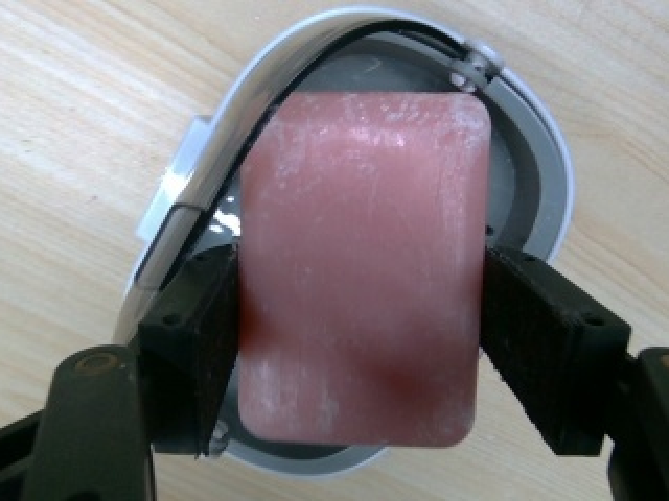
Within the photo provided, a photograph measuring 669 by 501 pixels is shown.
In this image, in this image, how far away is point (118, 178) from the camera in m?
0.154

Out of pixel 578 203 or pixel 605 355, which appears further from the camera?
pixel 578 203

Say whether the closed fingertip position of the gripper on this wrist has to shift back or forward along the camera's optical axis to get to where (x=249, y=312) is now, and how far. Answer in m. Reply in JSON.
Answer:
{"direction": "back", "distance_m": 0.018}

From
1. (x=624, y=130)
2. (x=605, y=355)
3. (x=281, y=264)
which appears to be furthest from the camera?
(x=624, y=130)

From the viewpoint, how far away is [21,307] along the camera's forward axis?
0.554 ft

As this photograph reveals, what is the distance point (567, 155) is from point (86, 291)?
17.0 centimetres

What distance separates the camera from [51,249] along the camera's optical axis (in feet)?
0.529

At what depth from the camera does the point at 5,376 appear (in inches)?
7.05

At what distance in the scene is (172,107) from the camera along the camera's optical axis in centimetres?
14.7

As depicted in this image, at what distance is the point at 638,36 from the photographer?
142mm

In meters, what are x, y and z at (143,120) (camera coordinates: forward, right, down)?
(0.147, -0.063, -0.043)

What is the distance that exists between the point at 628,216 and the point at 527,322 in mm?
108

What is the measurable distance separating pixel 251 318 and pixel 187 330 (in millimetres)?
26

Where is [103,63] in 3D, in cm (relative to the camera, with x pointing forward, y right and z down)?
(14.1, -7.4, -6.0)

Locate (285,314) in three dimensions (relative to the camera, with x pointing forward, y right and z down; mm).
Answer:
(93, -10, 13)

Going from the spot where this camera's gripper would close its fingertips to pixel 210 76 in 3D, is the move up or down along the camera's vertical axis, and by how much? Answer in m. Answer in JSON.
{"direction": "up", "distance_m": 0.064}

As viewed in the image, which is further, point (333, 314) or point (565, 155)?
point (565, 155)

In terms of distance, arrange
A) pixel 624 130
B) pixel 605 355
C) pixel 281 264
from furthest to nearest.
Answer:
1. pixel 624 130
2. pixel 281 264
3. pixel 605 355

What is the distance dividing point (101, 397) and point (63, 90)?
12.4 centimetres

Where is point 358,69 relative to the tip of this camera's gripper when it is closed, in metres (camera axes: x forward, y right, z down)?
(0.007, 0.001, -0.056)

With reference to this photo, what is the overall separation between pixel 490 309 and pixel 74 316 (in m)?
0.153

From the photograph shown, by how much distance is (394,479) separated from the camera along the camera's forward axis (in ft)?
0.666

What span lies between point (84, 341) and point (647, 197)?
0.214 m

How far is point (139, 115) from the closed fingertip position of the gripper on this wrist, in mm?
94

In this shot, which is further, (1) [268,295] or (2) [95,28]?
(2) [95,28]

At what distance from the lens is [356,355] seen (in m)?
0.093

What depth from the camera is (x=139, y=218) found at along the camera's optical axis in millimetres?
159
